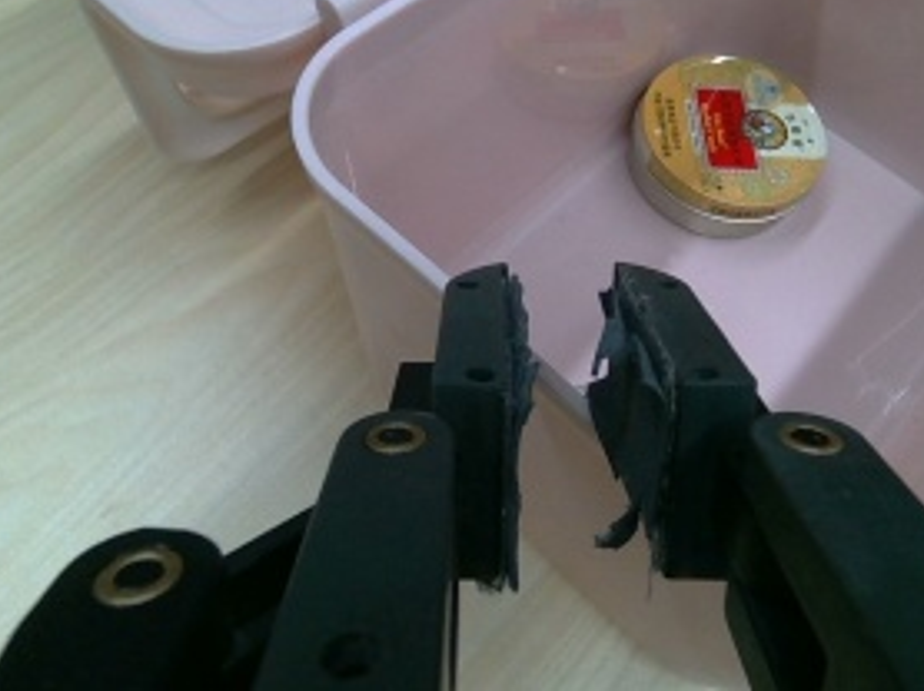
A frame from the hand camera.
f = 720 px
Measure the width of the round tin from the image. (Unit: mm) 71 mm
Need depth of the round tin from the camera. (Unit: mm) 260 mm, roughly.
